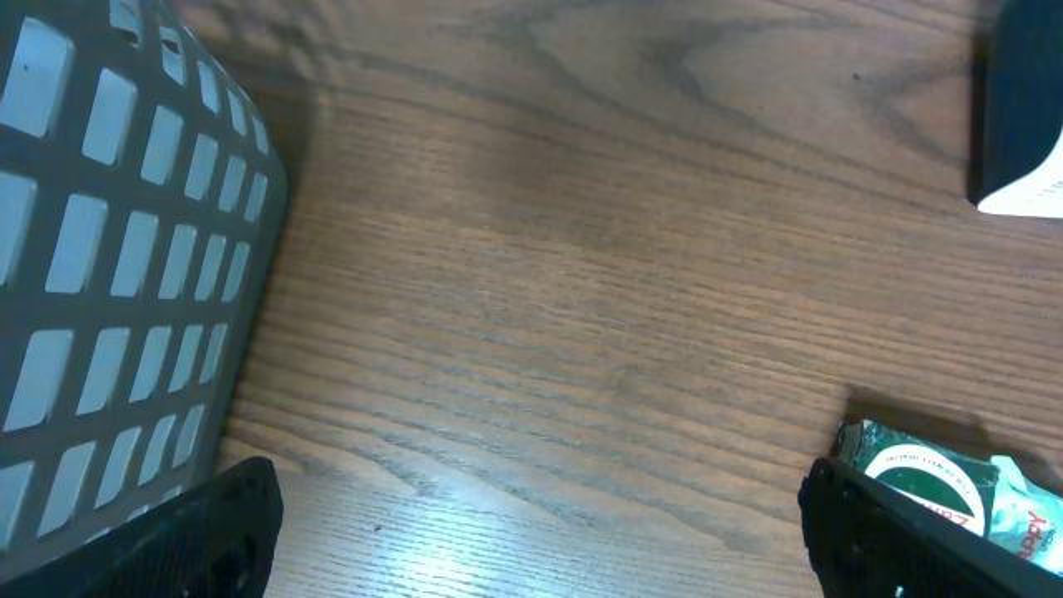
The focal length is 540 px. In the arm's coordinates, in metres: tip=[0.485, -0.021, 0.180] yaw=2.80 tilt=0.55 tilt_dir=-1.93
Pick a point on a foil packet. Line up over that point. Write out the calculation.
Foil packet: at (975, 490)
Where the gripper would land: (528, 397)
Error right in the picture ≈ 0.205 m
Error up in the picture ≈ -0.037 m
Picture right, in the arm's axes = (cos(yaw), sin(yaw)) = (cos(2.80), sin(2.80)) = (-0.942, 0.335)
Picture up, in the arm's axes = (-sin(yaw), cos(yaw)) = (-0.335, -0.942)
Move = error right × picture right + error up × picture up = 0.205 × (-0.942, 0.335) + (-0.037) × (-0.335, -0.942) = (-0.181, 0.104) m
New position = tip + move = (0.485, -0.021) + (-0.181, 0.104) = (0.304, 0.083) m
Length of the move = √((-0.181)² + 0.104²) = 0.209 m
Lined up before the move (within 0.02 m)? 0.209 ≥ 0.02, so no
